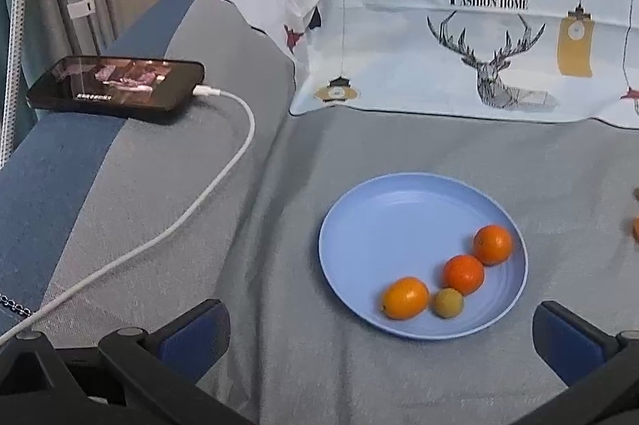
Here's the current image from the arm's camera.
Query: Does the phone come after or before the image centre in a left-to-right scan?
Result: before
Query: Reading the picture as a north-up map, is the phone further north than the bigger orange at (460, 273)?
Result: yes
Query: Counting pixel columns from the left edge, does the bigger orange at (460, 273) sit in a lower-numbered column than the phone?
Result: no
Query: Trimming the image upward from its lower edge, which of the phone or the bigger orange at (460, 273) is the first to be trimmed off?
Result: the bigger orange
